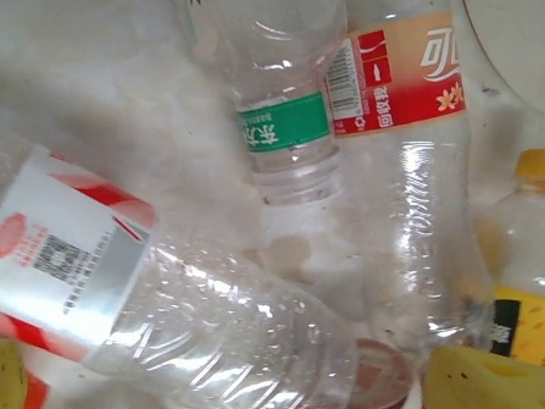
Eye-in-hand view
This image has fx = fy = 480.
The distance from the camera to the spot at (333, 139) comes out to 0.214 m.
The segment joining the plastic bottles at pixel (205, 322) and the spot at (333, 139) has a length of 0.097 m.
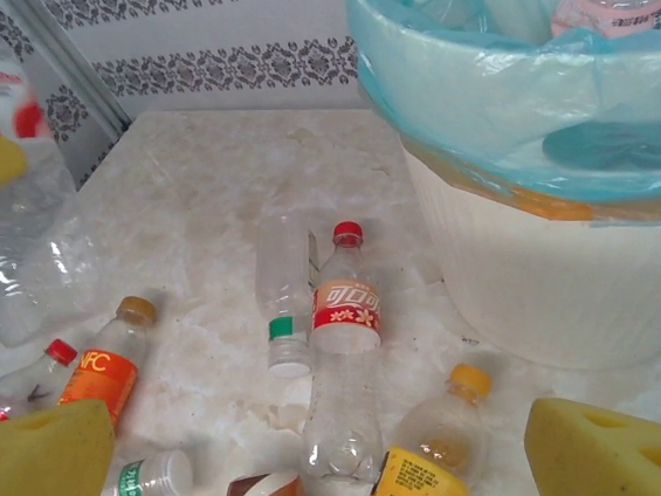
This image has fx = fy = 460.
The distance from the camera to the bin at pixel (550, 279) comes out to 0.266 m.
The segment joining the red-capped bottle at pixel (345, 314) and the bin at pixel (550, 279) has a length of 0.176 m.
